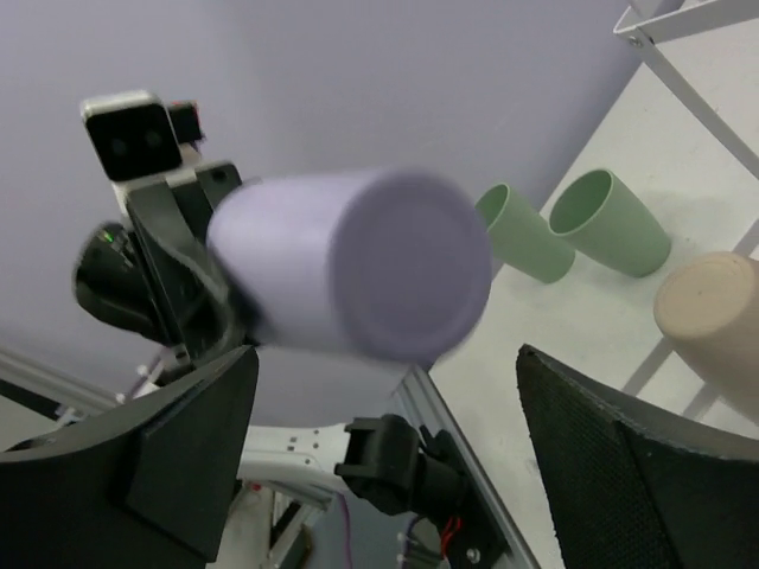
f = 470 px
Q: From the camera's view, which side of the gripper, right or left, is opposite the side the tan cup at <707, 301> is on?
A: Left.
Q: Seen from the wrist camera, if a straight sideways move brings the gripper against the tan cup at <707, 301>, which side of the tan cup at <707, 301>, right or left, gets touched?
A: Left.
